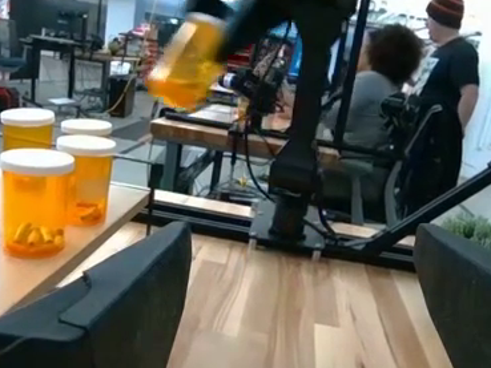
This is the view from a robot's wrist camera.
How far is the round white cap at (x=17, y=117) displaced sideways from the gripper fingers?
Left 24.0 centimeters.
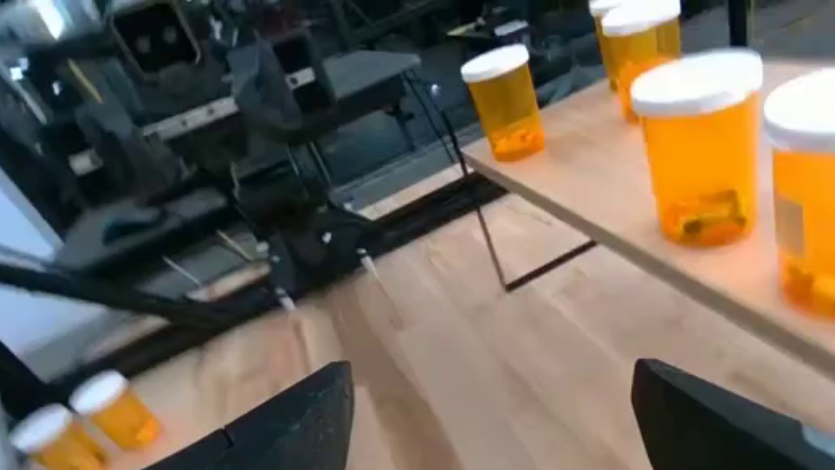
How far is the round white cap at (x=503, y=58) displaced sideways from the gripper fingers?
Right 2.3 centimeters.
